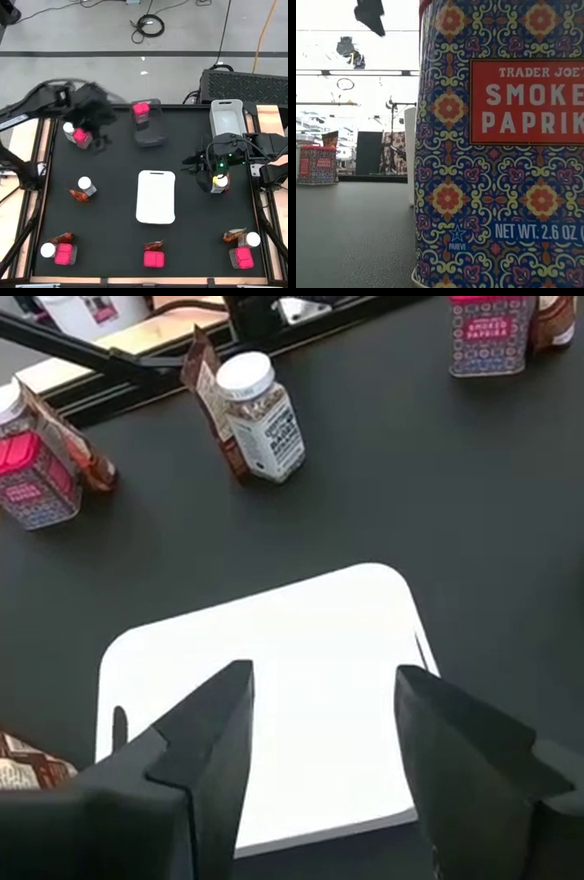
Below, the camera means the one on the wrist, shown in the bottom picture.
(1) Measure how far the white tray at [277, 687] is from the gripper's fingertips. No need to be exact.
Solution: 19 centimetres
